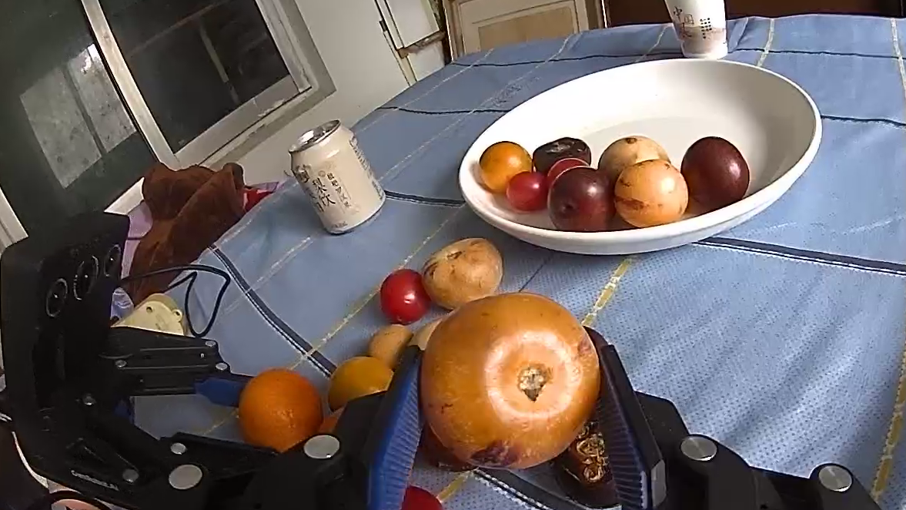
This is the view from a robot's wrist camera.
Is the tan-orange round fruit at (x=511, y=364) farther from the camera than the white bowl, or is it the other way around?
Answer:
the white bowl
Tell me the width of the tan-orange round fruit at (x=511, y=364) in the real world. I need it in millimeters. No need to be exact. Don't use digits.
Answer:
forty-two millimetres
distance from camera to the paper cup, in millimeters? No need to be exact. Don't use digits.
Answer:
four hundred twenty-seven millimetres
